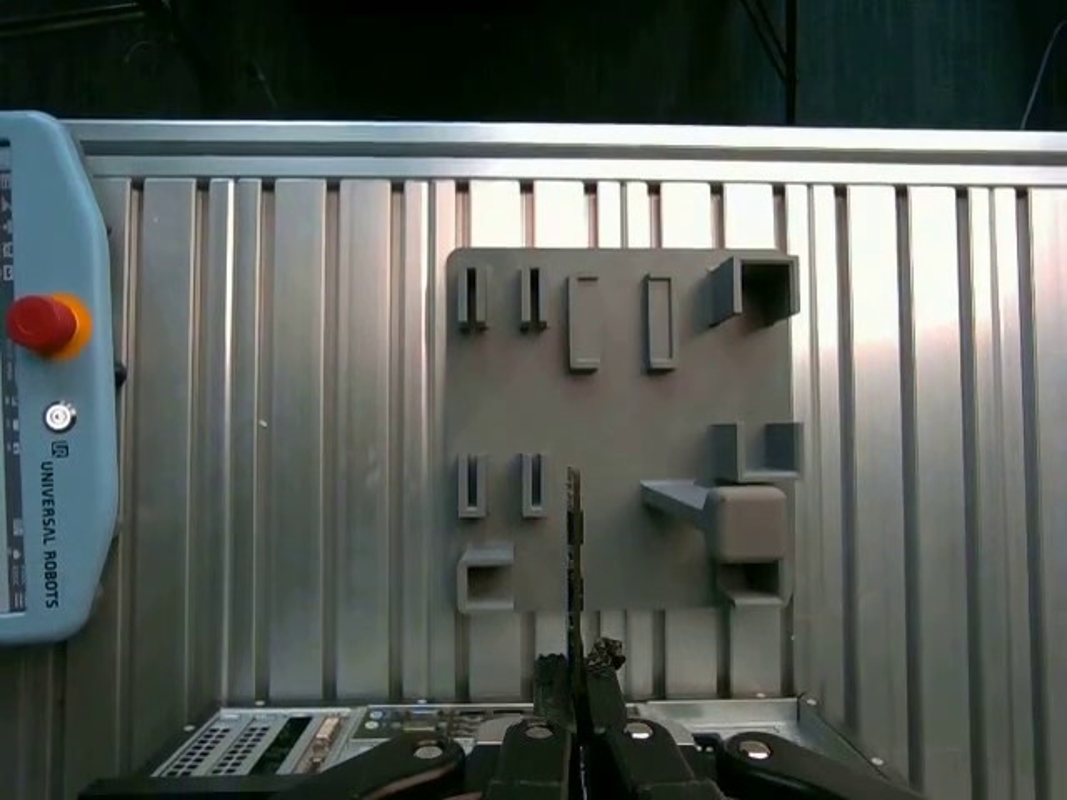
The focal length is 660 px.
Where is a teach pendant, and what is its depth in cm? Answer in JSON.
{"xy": [50, 384], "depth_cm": 35.5}
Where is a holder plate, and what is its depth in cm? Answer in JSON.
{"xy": [617, 419], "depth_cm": 39.6}
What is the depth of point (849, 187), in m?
0.414
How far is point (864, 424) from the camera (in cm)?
40.8
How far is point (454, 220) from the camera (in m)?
0.404
